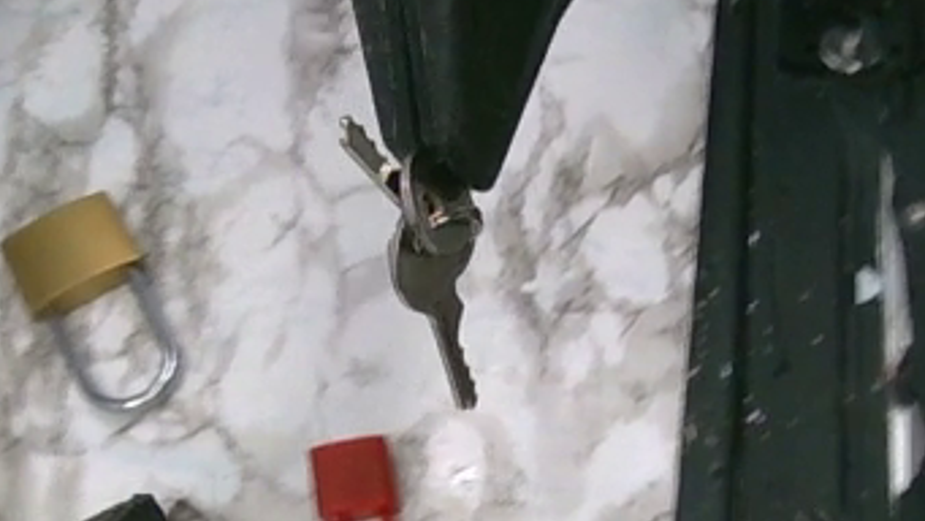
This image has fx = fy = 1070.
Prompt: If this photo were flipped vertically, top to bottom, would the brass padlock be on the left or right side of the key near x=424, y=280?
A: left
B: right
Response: A: left

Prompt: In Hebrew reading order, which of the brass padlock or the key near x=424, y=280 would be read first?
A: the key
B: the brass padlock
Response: A: the key

